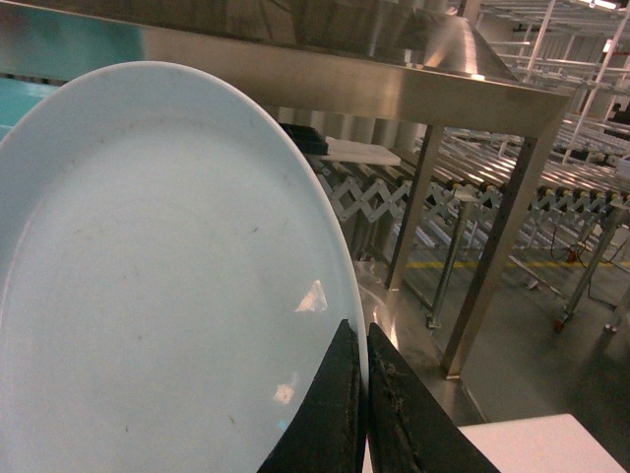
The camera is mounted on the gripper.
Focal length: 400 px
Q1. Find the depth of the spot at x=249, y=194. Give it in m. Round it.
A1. Estimated at 0.12 m.

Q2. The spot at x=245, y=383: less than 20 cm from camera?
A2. yep

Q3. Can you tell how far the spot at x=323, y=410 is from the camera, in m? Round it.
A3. The spot at x=323, y=410 sits about 0.07 m away.

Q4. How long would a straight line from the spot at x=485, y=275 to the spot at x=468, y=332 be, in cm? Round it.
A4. About 15 cm.

